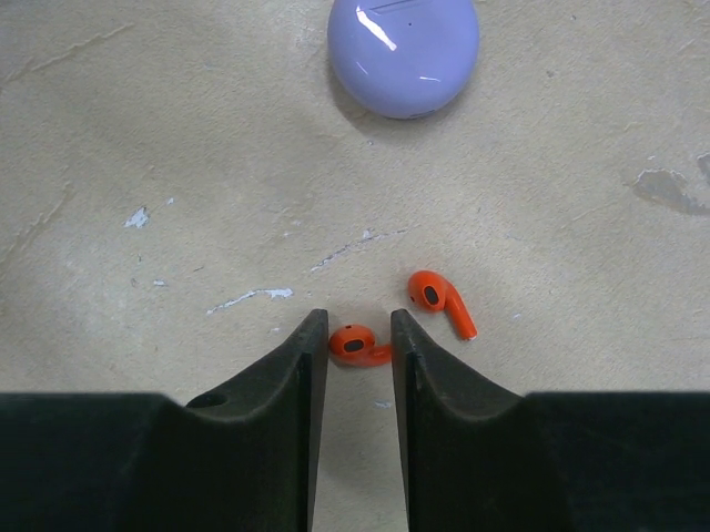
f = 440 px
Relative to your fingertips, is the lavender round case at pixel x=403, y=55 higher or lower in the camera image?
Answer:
higher
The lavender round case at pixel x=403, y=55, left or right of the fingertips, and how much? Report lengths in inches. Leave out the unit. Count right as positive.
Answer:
0.5
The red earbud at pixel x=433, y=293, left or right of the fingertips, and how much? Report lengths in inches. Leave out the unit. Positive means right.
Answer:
1.0
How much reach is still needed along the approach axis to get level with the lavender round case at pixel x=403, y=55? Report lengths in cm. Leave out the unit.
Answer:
5.4
